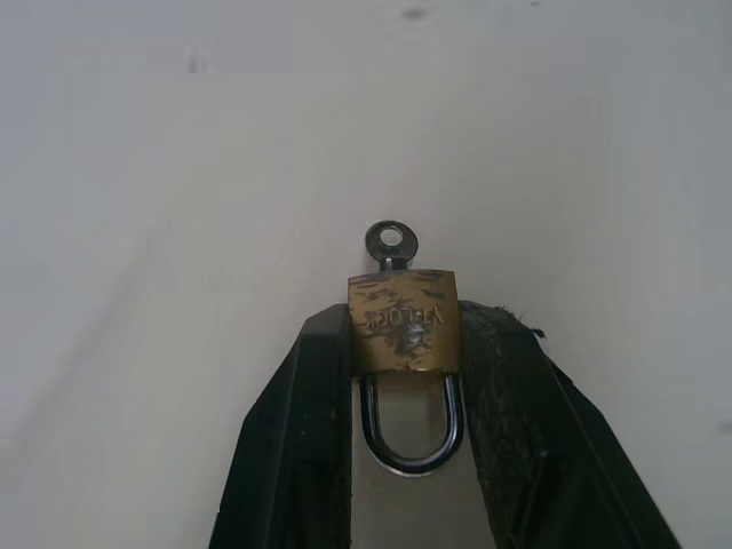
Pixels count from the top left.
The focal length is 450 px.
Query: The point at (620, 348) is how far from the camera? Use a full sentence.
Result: The depth of the point at (620, 348) is 102 millimetres.
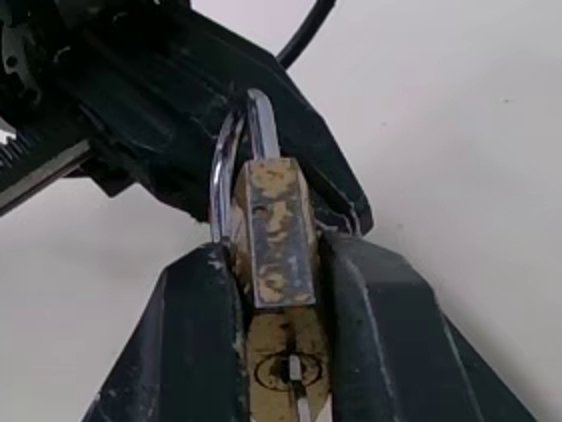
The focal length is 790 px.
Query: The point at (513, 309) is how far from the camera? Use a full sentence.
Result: The depth of the point at (513, 309) is 221 millimetres.
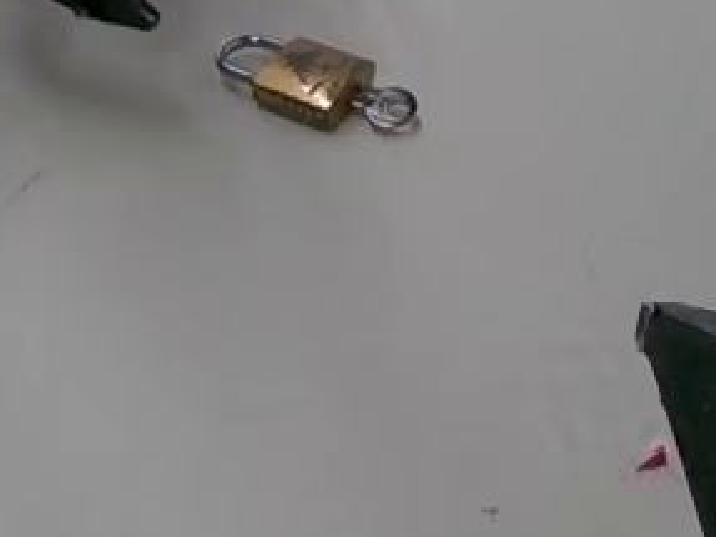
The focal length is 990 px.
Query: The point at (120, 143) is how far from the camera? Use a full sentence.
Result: The depth of the point at (120, 143) is 241 millimetres.
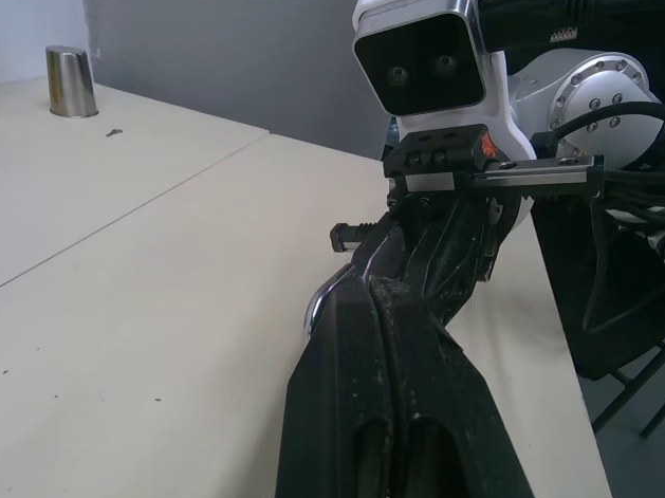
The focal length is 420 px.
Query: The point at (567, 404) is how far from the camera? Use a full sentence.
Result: The depth of the point at (567, 404) is 262 millimetres.
